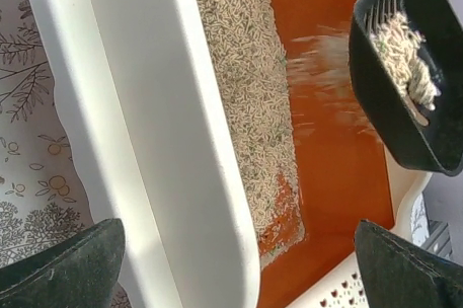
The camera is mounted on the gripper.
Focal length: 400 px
From the fingertips, the distance to the slotted scoop located at (448,139) comes to six inches.
